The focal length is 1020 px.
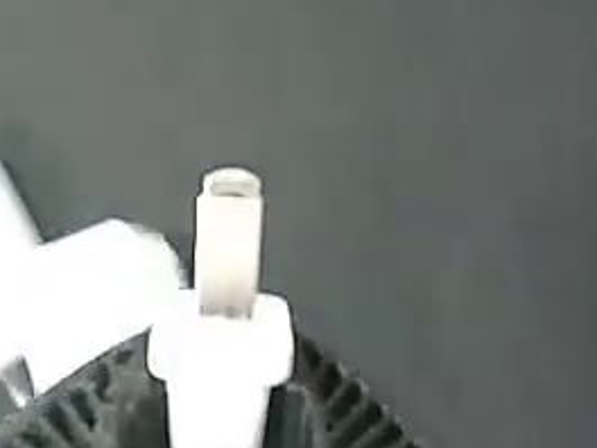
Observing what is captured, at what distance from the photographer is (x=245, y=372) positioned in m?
0.118

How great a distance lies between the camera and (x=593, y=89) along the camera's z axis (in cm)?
20.3

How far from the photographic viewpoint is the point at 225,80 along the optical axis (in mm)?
227

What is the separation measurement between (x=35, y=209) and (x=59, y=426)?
136mm

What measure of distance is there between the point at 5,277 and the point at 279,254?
0.059m

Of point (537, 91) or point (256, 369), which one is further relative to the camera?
point (537, 91)

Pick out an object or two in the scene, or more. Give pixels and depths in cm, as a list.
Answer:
- white plug [215, 372]: 11.7 cm

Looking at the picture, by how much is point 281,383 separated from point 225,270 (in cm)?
1.5

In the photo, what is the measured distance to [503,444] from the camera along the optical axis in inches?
7.74

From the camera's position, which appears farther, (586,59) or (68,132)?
(68,132)

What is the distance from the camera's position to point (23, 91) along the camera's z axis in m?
0.243

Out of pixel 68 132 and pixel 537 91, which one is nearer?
pixel 537 91

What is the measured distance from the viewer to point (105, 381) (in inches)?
4.62

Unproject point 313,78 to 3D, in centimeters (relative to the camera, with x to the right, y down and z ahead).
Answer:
(0.3, -3.1, 22.1)

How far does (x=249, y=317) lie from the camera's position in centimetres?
12.2

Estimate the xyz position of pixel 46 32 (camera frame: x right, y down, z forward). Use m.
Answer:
(-0.060, -0.046, 0.244)

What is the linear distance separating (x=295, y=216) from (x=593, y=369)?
0.219 ft

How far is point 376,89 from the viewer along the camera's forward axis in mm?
216
